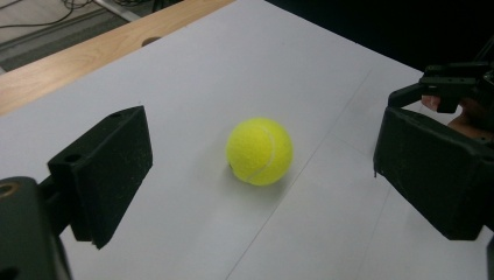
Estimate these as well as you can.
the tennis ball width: 6.4 centimetres
